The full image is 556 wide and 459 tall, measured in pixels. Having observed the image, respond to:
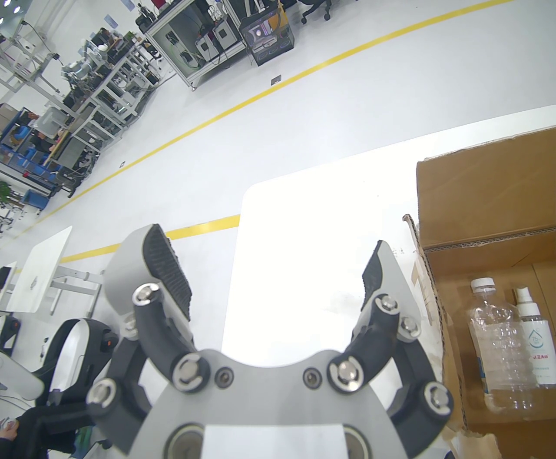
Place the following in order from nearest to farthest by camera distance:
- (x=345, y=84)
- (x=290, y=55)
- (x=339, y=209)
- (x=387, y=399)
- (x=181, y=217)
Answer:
1. (x=387, y=399)
2. (x=339, y=209)
3. (x=345, y=84)
4. (x=181, y=217)
5. (x=290, y=55)

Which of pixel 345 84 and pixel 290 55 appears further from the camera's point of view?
pixel 290 55

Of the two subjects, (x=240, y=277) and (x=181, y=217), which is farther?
(x=181, y=217)

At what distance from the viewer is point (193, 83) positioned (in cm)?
316.6

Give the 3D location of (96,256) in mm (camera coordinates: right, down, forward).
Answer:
(-2061, 294, 2362)

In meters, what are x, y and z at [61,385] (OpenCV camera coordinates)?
(-1.364, 1.002, 1.201)

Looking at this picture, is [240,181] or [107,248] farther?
[107,248]

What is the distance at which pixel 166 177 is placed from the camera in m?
2.327

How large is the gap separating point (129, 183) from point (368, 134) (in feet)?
9.769

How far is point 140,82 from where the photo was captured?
408.2cm

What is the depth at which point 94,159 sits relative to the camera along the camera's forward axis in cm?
421.8

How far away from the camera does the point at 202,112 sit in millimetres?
2600

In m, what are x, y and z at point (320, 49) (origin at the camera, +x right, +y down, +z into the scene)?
(0.483, -1.797, 1.959)

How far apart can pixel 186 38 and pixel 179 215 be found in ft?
8.448

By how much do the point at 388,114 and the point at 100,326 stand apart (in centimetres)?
255.2

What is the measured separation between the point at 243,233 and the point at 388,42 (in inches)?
81.54

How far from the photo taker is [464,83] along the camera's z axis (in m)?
1.126

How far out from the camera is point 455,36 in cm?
128.9

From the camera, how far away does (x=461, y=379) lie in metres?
0.286

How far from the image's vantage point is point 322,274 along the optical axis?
0.465m

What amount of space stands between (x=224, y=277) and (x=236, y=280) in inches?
33.72

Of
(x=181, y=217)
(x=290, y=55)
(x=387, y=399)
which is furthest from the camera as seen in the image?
(x=290, y=55)

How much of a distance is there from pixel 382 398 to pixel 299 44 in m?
2.969
